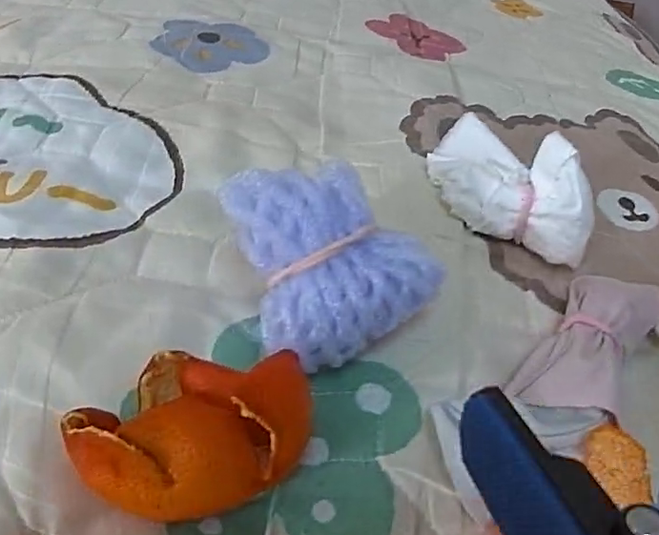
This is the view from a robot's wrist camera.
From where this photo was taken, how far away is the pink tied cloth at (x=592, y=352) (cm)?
It's about 20 centimeters away.

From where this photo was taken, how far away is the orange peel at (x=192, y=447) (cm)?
It's about 14 centimeters away.

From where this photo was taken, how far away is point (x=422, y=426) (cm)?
It's about 19 centimeters away.

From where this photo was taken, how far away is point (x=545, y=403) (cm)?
It's about 18 centimeters away.

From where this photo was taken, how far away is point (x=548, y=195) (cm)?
It's about 25 centimeters away.

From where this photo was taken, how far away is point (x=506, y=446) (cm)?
It's about 10 centimeters away.

